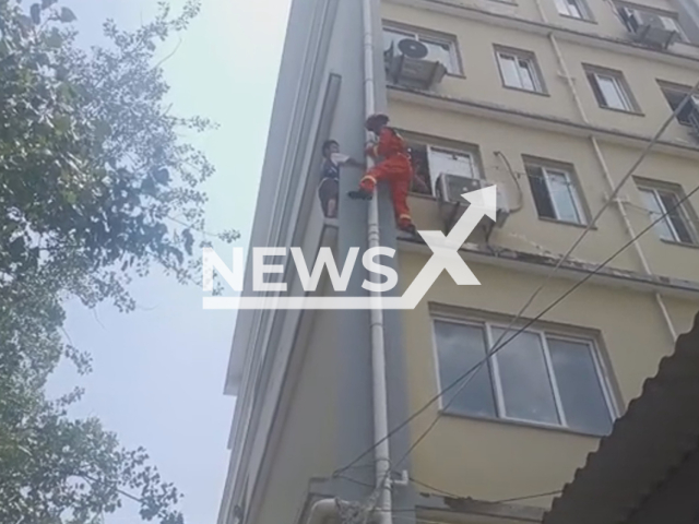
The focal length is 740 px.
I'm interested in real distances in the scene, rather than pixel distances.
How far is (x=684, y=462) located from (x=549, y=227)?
5.16 metres

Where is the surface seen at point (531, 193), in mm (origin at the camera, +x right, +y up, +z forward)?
(2181, 819, 8859)

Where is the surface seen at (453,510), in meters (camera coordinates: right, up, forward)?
(0.78, -1.87, 5.56)

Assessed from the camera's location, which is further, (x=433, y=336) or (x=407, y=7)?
(x=407, y=7)

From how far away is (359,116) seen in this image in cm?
907

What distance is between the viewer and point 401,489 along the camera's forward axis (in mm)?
5508

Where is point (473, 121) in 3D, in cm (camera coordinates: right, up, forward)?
(162, 183, 964)

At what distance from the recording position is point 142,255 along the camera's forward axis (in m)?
6.85

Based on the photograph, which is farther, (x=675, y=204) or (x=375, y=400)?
(x=675, y=204)

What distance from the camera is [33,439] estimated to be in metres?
9.43

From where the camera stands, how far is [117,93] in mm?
8453

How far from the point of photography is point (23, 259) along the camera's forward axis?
21.0ft

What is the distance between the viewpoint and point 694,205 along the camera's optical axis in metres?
9.45

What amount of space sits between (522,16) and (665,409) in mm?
9832

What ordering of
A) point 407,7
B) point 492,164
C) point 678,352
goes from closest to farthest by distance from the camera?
point 678,352 < point 492,164 < point 407,7

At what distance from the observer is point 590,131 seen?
32.6 ft

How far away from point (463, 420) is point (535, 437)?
2.12 feet

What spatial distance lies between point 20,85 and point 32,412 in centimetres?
555

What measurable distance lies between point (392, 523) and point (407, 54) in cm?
658

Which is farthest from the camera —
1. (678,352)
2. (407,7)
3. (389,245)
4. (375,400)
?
(407,7)

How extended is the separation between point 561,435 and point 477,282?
1.76 m

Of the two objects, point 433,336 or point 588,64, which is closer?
point 433,336

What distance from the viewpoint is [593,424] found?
21.9 ft
